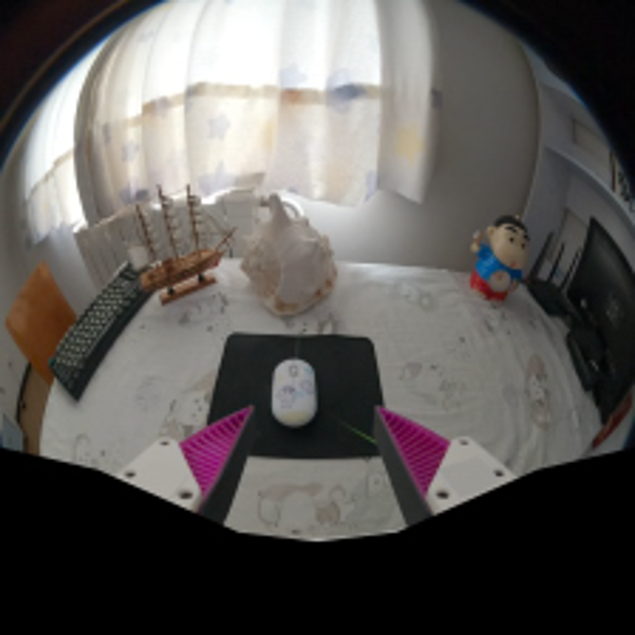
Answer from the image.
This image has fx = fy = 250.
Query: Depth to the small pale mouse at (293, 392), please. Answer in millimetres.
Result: Roughly 309 millimetres
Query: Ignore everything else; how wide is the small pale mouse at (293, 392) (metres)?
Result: Roughly 0.06 metres
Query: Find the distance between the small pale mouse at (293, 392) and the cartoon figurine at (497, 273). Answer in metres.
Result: Roughly 0.53 metres
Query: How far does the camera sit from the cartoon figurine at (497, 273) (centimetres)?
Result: Roughly 48 centimetres
